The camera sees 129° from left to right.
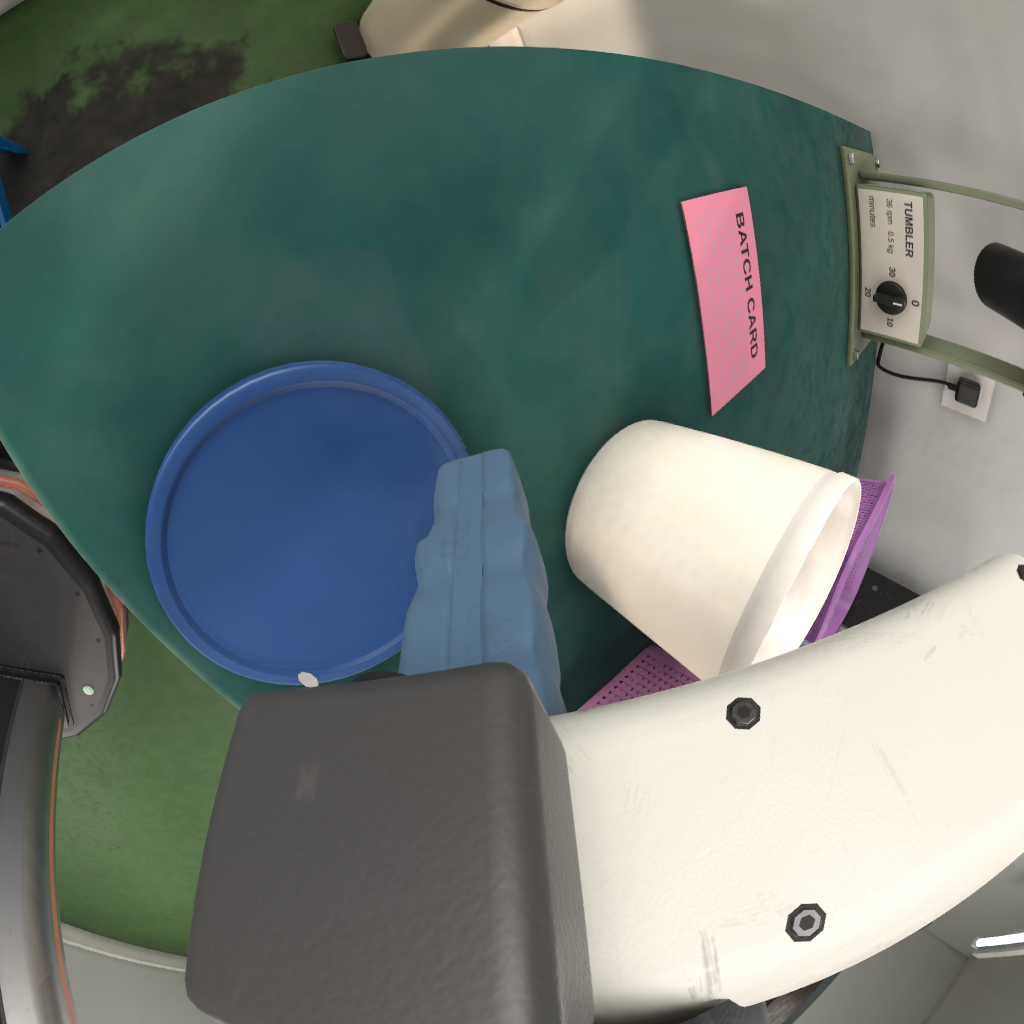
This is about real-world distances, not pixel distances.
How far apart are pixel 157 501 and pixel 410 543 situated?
0.086 meters

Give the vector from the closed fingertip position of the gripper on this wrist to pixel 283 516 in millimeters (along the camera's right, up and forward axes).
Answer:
(-61, -10, -11)

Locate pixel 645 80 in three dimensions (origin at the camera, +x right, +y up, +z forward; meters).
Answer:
(0.061, 0.198, 0.134)

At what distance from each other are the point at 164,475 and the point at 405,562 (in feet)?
0.286

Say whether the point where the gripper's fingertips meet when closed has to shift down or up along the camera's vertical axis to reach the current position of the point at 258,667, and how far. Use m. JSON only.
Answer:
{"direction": "down", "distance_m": 0.063}

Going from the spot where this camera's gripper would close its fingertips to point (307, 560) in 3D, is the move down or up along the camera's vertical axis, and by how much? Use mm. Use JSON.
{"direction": "down", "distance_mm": 24}

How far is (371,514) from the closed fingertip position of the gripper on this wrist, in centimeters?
4.0

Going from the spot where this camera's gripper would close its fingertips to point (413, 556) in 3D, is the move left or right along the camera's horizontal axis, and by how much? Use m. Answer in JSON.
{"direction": "left", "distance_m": 0.028}

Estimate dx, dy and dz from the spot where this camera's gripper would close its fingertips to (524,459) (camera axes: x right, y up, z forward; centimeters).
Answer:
(1.3, 1.2, 4.5)

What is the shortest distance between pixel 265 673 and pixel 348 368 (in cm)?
10.8

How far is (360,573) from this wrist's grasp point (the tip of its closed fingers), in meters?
0.055

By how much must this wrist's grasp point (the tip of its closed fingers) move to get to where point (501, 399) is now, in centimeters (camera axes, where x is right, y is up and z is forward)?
(0.4, 3.3, 2.8)

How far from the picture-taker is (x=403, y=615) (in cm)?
16.7

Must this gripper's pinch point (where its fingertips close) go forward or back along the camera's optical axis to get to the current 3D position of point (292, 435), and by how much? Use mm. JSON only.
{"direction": "back", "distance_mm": 19}

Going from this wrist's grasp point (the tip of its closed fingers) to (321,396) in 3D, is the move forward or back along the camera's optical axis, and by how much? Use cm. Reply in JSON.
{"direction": "back", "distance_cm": 1.8}

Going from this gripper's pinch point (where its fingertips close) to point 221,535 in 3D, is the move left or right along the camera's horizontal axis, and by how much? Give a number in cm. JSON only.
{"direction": "left", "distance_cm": 7.8}

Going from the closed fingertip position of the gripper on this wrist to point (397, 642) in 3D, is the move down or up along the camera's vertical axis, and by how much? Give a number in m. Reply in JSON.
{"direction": "down", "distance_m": 0.060}

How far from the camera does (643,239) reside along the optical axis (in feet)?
0.564

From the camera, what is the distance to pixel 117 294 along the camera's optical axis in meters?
0.077

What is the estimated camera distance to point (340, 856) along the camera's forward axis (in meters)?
0.025
